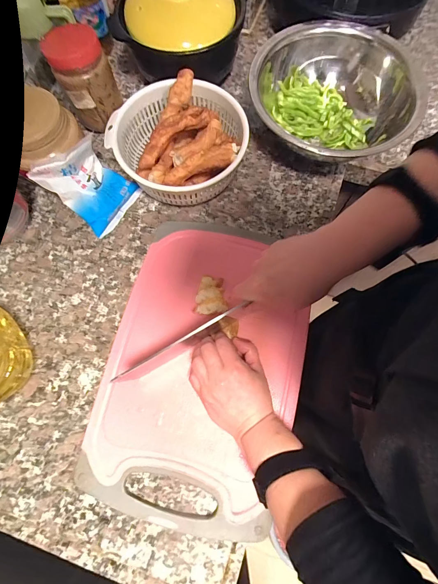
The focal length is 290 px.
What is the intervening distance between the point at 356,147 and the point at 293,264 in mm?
380

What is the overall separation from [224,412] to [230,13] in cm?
64.9

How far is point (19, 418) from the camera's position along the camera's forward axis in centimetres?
41.6

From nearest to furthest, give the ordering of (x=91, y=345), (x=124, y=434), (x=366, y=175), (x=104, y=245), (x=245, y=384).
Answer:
(x=245, y=384) < (x=124, y=434) < (x=91, y=345) < (x=104, y=245) < (x=366, y=175)

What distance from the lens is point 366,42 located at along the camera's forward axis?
504 mm

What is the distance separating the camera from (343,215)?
0.941ft

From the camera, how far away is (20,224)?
0.503 meters

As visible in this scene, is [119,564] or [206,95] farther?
[206,95]

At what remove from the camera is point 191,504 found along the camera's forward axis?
38.4 cm

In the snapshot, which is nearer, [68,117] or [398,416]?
[398,416]

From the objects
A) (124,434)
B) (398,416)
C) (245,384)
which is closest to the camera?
(398,416)

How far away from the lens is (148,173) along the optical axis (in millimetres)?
482

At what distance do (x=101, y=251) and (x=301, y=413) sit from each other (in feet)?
1.381

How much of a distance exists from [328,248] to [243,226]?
234 mm

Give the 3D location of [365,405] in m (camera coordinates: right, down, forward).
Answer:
(0.142, 0.110, 0.283)

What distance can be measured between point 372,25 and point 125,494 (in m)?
0.834

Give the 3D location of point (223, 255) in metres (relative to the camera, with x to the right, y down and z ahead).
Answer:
(0.007, -0.059, 0.474)

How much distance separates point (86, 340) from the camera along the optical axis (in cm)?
44.4

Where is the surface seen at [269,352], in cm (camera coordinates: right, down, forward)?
(7.4, 8.8, 42.9)

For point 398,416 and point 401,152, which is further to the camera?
point 401,152

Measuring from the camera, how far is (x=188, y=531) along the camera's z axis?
0.368 metres

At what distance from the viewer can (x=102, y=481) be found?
383 millimetres

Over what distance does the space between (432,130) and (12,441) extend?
0.877 metres
